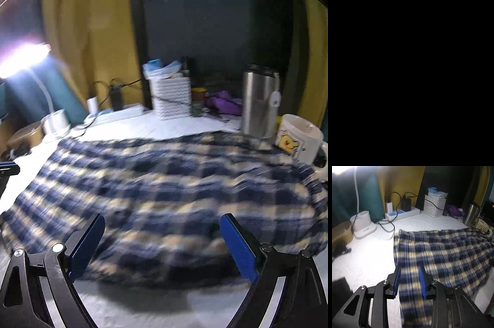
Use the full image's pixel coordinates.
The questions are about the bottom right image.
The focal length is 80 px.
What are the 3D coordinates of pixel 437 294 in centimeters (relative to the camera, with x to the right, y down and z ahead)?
(2.4, 4.4, 5.8)

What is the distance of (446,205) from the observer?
1.489 ft

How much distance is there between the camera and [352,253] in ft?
0.664

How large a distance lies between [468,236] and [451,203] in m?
0.406

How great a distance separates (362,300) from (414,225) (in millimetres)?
327

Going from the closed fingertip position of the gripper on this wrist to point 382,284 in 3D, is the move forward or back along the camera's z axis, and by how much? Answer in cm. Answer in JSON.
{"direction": "back", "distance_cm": 5.9}

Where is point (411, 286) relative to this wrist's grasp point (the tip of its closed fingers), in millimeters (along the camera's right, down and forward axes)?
(4, 52, 25)

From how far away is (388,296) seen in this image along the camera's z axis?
64 mm

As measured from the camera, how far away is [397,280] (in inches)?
3.21

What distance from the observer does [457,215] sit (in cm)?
43.3

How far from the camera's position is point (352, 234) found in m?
0.239

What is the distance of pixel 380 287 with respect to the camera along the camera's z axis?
6.7 centimetres

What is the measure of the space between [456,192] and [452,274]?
2.369ft

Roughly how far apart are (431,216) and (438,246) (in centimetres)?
24.3

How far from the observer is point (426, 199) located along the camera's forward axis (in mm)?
351

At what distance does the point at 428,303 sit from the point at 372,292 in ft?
0.408

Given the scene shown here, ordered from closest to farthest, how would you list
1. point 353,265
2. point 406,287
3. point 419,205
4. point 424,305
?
1. point 424,305
2. point 406,287
3. point 353,265
4. point 419,205

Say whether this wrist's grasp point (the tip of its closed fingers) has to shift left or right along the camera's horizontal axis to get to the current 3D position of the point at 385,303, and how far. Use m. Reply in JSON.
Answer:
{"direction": "left", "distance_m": 0.018}

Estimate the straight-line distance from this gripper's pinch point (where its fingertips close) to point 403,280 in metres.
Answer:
0.056

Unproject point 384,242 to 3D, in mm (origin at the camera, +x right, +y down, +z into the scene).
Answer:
(-99, -15, 250)

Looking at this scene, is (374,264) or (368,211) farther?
(368,211)

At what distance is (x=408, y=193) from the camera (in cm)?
32.4

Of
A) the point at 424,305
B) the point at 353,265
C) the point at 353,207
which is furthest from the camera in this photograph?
the point at 353,207

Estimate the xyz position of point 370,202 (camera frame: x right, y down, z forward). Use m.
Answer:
(-0.171, -0.180, 0.236)

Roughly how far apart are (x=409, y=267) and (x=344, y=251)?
24.5cm

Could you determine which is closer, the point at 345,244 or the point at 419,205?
the point at 345,244

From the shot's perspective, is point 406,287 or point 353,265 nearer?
point 406,287
